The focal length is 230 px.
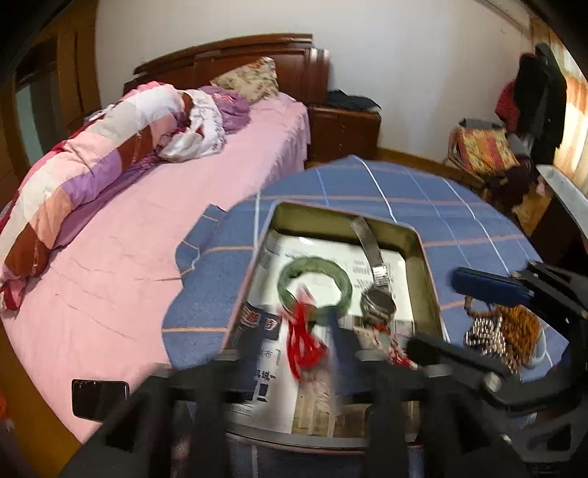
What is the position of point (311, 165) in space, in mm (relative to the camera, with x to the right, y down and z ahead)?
(113, -657, 1601)

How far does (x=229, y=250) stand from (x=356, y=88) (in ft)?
6.350

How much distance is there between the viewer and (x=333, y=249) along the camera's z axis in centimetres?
23.5

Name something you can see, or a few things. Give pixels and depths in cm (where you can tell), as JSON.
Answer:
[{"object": "metal watch", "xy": [379, 305], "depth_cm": 17.9}, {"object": "pink bed", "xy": [129, 257], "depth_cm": 40.0}, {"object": "green bangle", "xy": [314, 291]}, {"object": "dark phone", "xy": [99, 399]}, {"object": "red cord", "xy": [303, 342]}, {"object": "open tin box", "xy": [423, 257], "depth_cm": 18.6}]

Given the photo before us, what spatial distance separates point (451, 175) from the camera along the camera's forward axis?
144.0 centimetres

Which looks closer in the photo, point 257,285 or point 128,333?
point 257,285

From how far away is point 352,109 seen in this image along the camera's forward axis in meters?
1.373

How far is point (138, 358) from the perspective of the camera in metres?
0.268

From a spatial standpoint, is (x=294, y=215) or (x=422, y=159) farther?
(x=422, y=159)

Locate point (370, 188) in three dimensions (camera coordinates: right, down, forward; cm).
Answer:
(11.3, -9.9, 32.3)

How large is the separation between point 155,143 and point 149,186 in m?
0.202

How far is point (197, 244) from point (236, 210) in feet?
0.607

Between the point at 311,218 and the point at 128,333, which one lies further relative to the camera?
the point at 128,333

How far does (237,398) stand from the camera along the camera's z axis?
0.066 metres

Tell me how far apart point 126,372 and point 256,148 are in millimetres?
817

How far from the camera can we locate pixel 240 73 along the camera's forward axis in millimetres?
1189

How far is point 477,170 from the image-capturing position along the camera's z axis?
958 millimetres

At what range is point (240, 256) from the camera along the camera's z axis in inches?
8.64
